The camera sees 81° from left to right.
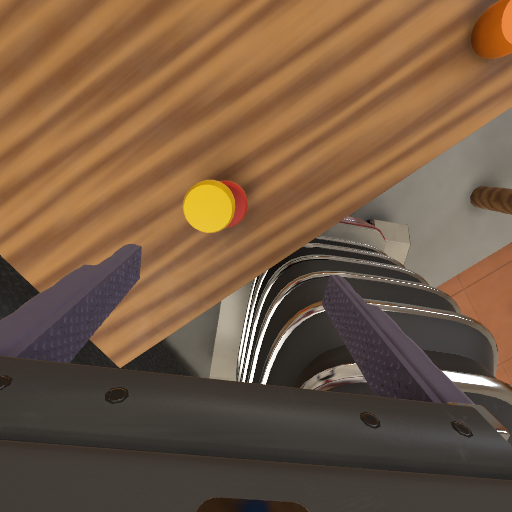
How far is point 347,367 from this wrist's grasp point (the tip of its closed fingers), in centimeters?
21.0

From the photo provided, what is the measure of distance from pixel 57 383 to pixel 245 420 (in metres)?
0.042

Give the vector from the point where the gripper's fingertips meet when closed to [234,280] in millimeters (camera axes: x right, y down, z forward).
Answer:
(-24, 29, 320)

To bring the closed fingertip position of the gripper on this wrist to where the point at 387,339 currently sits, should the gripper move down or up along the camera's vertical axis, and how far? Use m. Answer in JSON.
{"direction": "down", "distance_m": 0.023}

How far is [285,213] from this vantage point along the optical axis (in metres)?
0.494

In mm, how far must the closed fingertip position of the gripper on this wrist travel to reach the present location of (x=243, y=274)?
318

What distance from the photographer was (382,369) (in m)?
0.129

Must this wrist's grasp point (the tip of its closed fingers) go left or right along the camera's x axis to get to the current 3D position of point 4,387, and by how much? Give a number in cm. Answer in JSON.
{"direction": "left", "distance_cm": 3.8}

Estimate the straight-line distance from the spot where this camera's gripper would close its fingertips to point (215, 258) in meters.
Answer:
0.311

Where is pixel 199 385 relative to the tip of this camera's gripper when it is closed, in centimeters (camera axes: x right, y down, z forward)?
(0.0, 1.7, -13.5)

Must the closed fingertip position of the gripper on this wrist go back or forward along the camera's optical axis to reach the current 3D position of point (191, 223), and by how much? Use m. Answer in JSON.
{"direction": "forward", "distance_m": 0.178}

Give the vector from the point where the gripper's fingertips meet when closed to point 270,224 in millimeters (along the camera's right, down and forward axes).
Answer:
(38, -67, 292)

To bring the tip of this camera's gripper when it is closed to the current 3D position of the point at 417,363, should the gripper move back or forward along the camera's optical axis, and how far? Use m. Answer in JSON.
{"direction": "back", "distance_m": 0.089}

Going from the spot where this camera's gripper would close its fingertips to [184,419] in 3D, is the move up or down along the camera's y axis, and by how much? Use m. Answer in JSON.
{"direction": "down", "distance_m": 0.020}

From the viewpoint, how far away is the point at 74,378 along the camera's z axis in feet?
0.220

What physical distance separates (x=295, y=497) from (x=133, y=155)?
48.8cm

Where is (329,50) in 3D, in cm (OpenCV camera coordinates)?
(10.5, -29.2, 42.4)

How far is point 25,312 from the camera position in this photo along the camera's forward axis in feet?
0.344

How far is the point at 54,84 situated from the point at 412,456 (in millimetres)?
556

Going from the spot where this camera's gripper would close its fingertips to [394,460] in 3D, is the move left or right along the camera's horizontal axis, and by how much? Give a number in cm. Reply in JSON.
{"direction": "right", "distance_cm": 4.2}
